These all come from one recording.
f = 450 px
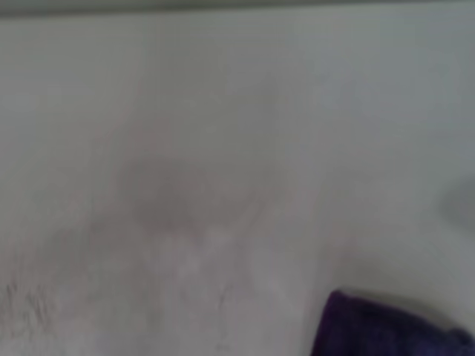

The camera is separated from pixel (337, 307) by 27.0 cm.
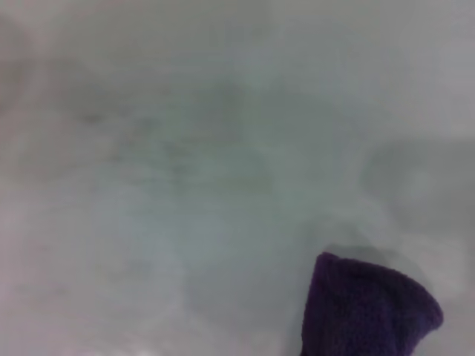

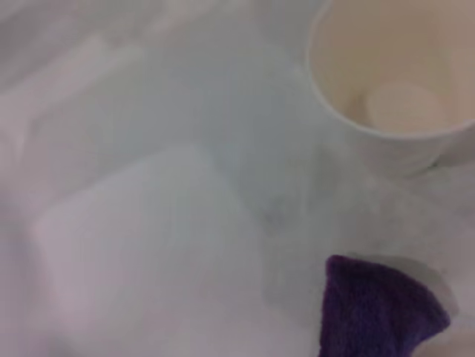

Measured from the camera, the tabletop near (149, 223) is 31.5 cm away.
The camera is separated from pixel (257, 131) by 31.3 cm.
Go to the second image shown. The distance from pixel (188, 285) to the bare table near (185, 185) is 5.5 cm.
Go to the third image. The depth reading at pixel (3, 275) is 33.5 cm.
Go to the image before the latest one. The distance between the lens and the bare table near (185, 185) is 25.0 cm.
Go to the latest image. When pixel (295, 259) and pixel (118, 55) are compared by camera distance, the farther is pixel (118, 55).
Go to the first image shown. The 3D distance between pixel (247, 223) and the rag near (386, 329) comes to 10.7 cm.
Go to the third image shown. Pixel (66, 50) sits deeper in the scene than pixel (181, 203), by 8.1 cm.
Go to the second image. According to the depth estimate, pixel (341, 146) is 25.7 cm from the camera.
